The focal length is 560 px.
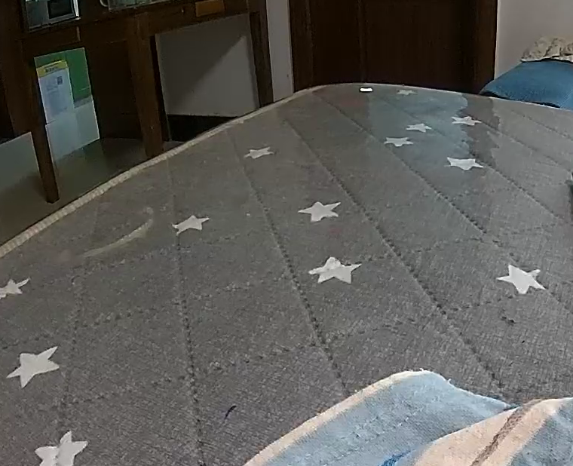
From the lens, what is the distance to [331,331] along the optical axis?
22.2cm

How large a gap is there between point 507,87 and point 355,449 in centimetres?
119.2

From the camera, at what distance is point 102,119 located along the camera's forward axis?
3222mm

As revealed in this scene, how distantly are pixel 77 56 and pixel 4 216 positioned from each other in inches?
85.35

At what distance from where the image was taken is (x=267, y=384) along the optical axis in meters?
0.197

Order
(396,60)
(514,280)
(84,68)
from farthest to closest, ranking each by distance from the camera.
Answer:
(84,68)
(396,60)
(514,280)

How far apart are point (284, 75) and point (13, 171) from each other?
68.78 inches

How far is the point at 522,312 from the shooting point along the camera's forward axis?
0.720 feet

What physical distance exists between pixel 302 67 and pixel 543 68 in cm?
119.7

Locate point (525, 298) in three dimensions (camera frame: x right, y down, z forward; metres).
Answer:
(0.105, 0.027, 0.228)

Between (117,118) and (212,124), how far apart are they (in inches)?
29.53

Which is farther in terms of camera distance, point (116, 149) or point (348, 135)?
point (116, 149)

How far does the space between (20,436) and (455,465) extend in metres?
0.157

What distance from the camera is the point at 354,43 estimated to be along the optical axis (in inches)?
93.38

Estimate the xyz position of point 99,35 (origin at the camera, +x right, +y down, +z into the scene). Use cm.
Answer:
(-67.9, -72.6, 184.8)

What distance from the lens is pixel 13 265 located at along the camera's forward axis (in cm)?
31.6

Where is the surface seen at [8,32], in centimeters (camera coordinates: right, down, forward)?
(-203.4, -153.4, 353.5)

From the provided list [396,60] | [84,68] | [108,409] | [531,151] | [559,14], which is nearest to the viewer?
[108,409]

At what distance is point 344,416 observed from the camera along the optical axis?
0.160 m

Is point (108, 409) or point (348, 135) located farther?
point (348, 135)

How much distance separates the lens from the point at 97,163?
2.834 m

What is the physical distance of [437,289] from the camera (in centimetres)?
24.0

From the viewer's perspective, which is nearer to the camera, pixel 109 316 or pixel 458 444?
pixel 458 444
